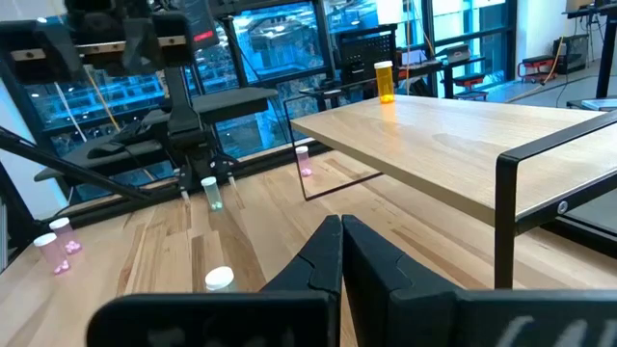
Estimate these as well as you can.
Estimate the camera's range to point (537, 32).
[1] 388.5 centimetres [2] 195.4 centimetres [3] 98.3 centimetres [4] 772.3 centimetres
1
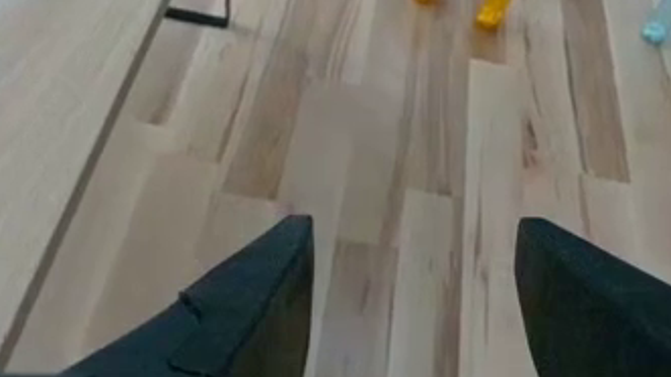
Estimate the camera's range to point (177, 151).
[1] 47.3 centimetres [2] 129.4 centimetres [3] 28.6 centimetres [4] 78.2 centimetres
1
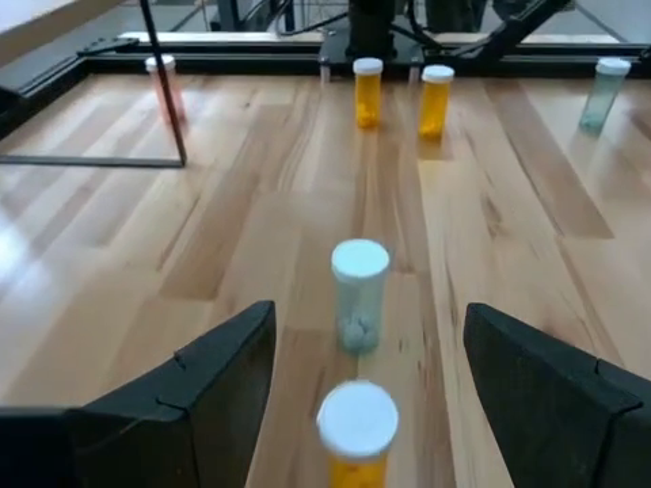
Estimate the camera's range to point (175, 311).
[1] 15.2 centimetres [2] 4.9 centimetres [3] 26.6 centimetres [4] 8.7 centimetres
3
